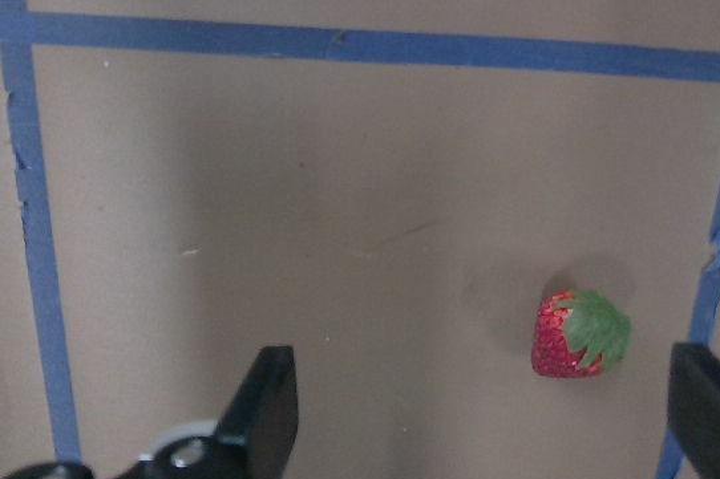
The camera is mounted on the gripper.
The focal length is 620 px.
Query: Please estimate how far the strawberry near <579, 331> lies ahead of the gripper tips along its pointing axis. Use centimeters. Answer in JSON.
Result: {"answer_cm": 4.3}
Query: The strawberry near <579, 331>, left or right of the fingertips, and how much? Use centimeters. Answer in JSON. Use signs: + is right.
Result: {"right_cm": 3.4}
